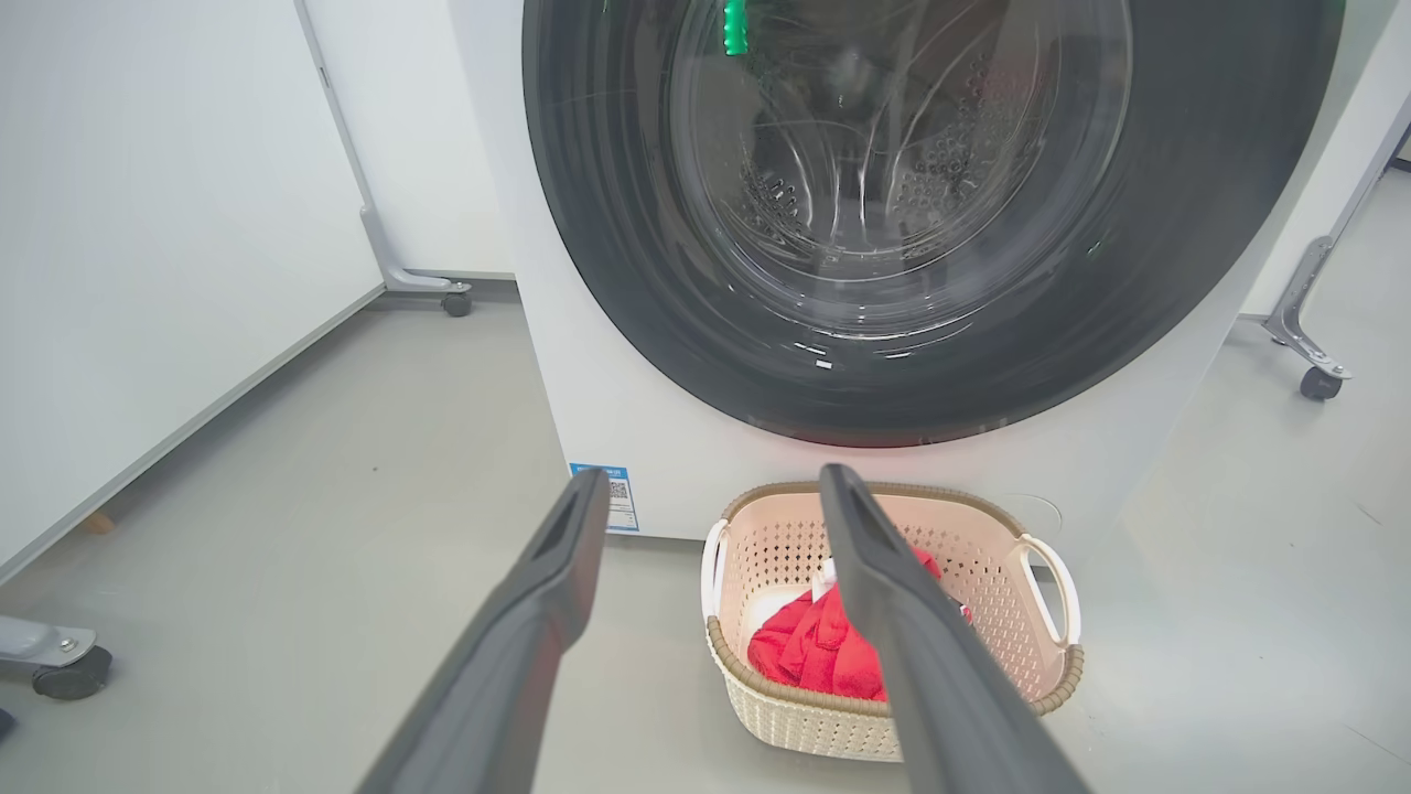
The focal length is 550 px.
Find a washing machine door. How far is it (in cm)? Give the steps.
Location: (1189, 221)
Opposite edges: (555, 223), (1261, 223)
Size in the image = 1261 - 555 = 706 px
Real size ≈ 42.1 cm
Depth = focal length · real size / size in the image = 550 · 42.1 / 706 = 32.8 cm
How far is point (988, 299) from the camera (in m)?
0.378
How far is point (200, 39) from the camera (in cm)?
62.6
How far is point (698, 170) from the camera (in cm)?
38.6
